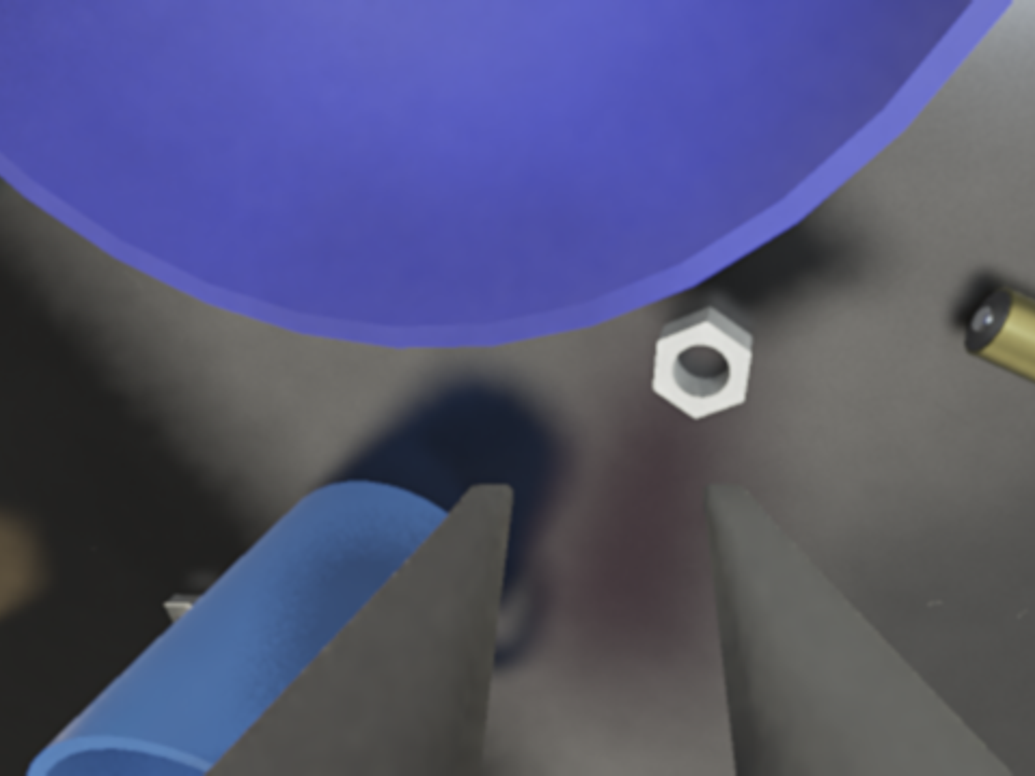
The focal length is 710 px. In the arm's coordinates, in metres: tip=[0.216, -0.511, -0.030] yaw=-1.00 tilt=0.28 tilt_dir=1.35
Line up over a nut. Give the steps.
Nut: at (699, 389)
Spot straight below the gripper: (658, 348)
Gap right in the image ≈ 0.009 m
Gap up in the image ≈ -0.012 m
Image right, in the arm's axes = (cos(yaw), sin(yaw)) = (cos(-1.00), sin(-1.00)) = (0.540, -0.841)
Image up, in the arm's axes = (-sin(yaw), cos(yaw)) = (0.841, 0.540)
Move = gap right * image right + gap up * image up = 0.009 * (0.540, -0.841) + (-0.012) * (0.841, 0.540) = (-0.005, -0.014) m
Goal = tip + move = (0.216, -0.511) + (-0.005, -0.014) = (0.211, -0.525) m
Length of the move = sqrt((-0.005)^2 + (-0.014)^2) = 0.015 m
Lined up already (within 0.02 m)? 0.015 < 0.02, so yes
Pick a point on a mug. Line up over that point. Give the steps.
Mug: at (246, 636)
Spot straight below the gripper: (658, 348)
Gap right in the image ≈ -0.075 m
Gap up in the image ≈ -0.050 m
Image right, in the arm's axes = (cos(yaw), sin(yaw)) = (cos(-1.00), sin(-1.00)) = (0.540, -0.841)
Image up, in the arm's axes = (-sin(yaw), cos(yaw)) = (0.841, 0.540)
Move = gap right * image right + gap up * image up = -0.075 * (0.540, -0.841) + (-0.050) * (0.841, 0.540) = (-0.083, 0.036) m
Goal = tip + move = (0.216, -0.511) + (-0.083, 0.036) = (0.133, -0.475) m
Length of the move = sqrt((-0.083)^2 + 0.036^2) = 0.090 m
Lined up already (within 0.02 m)? 0.090 >= 0.02, so no
